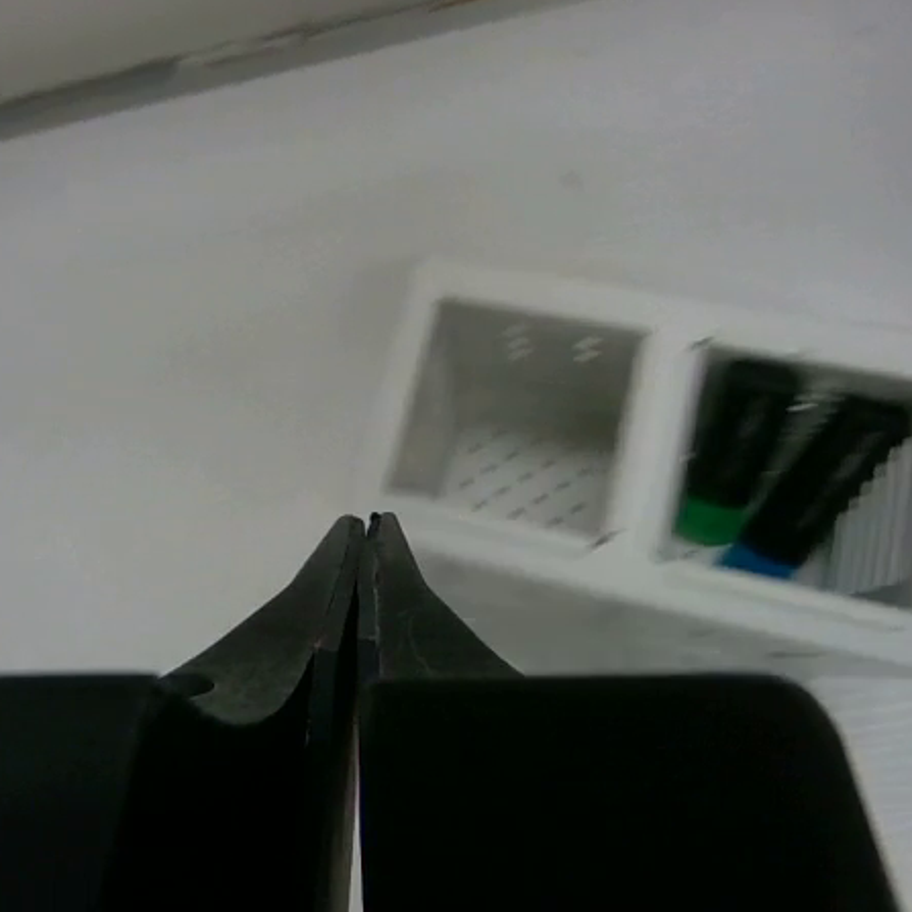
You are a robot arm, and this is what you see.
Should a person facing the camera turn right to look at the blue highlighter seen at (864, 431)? no
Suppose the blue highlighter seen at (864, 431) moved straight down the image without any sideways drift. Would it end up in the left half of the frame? no
